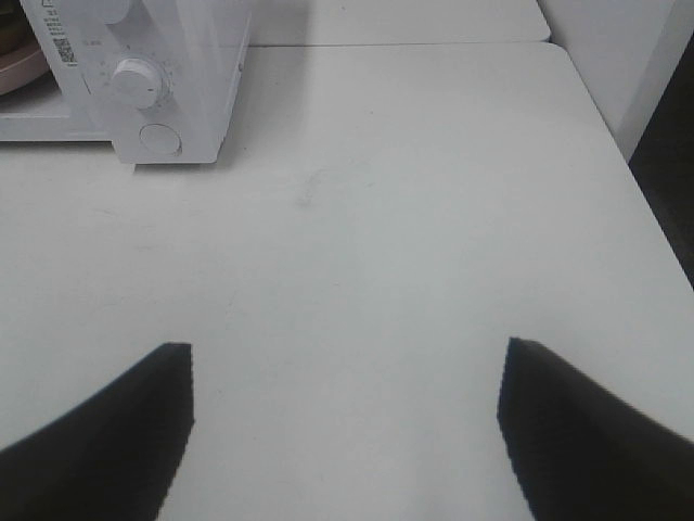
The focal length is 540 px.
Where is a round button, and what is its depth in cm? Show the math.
Location: (159, 140)
Edge pixels: (140, 139), (180, 139)
Span in pixels = 180 − 140 = 40 px
Real span ≈ 3.7 cm
Distance from the camera = focal length × real span ÷ span in pixels = 540 × 3.7 ÷ 40 = 50.0 cm
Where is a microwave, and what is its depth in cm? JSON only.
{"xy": [138, 75], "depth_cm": 43.2}
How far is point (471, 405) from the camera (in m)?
0.373
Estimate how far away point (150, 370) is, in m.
0.100
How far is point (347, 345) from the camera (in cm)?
40.5
